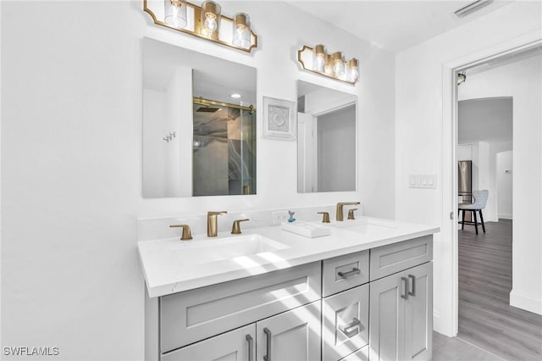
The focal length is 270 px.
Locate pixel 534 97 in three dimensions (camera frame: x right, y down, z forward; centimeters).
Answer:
(249, -79, 258)

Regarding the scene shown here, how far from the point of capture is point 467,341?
6.61 ft

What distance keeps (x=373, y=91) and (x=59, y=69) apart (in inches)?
82.7

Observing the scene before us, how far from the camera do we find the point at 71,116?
1.14 m

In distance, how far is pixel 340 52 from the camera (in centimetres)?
201

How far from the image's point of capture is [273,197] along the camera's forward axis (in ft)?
5.63

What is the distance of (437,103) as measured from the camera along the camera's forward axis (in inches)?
85.7

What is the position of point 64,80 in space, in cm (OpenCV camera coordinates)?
(-86, -41, 113)

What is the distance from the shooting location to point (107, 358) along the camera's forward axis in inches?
46.8

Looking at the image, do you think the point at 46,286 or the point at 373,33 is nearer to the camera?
the point at 46,286

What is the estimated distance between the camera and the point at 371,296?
1335 millimetres

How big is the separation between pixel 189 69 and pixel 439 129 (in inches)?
75.5

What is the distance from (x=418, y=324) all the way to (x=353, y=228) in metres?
0.65

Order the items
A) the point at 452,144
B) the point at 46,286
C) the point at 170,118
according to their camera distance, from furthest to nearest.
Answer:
the point at 452,144
the point at 170,118
the point at 46,286

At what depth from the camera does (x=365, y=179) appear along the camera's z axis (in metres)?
2.21

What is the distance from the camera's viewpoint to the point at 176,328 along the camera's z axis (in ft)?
2.74

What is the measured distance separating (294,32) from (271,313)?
170 cm

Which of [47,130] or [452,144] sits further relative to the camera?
[452,144]

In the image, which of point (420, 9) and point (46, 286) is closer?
point (46, 286)

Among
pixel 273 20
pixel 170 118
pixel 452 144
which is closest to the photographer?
pixel 170 118

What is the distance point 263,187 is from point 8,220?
116 cm

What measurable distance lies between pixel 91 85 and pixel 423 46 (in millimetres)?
2431

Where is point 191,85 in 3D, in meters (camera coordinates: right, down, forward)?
(-0.42, -0.51, 1.46)
